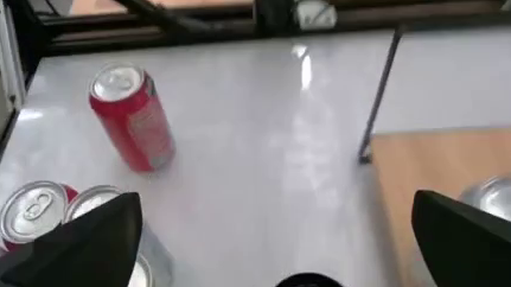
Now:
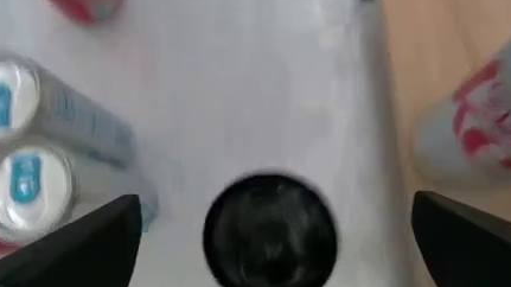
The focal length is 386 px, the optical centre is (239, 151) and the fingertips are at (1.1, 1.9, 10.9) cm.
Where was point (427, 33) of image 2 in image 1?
[412, 189]
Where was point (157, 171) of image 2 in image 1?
out of view
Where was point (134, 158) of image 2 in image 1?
[172, 284]
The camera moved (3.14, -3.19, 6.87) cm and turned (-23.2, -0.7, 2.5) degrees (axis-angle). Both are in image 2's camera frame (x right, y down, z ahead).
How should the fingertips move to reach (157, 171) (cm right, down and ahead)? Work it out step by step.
Same point in image 1: out of view, so can't triangulate
Estimated depth ≈ 32.5 cm
Right of the camera = (x - centre x) * depth / focal length = (157 - 239) * 32.5 / 386 = -6.9 cm
Down from the camera = (y - centre y) * depth / focal length = (171 - 151) * 32.5 / 386 = 1.7 cm
From the fingertips = (right, down, depth) - fingertips = (-6.9, 1.7, 32.5) - (1.1, 1.9, 10.9) = (-8.0, -0.2, 21.6) cm
Between the fingers? no
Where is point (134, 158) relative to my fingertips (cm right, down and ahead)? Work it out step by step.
Same point in image 1: (172, 284)
Lens distortion: small
Without the rotation = (172, 284) rotated by (23.2, 0.7, -2.5) degrees = (183, 125)
Shift in x = 183 - 134 = 49 px
Pixels from centre = 183 - 239 = -56 px
Depth = (focal length * move right - pixels from centre * move ahead) / shift = (386 * 3.14 - (-56) * 6.87) / 49 = (1212.04 - (-384.72)) / 49 = 1596.76 / 49 = 32.6 cm
Right of the camera = (x - centre x) * depth / focal length = (134 - 239) * 32.6 / 386 = -8.9 cm
Down from the camera = (y - centre y) * depth / focal length = (158 - 151) * 32.6 / 386 = 0.6 cm
From the fingertips = (right, down, depth) - fingertips = (-8.9, 0.6, 32.6) - (1.1, 1.9, 10.9) = (-10.0, -1.3, 21.7) cm
Between the fingers? no
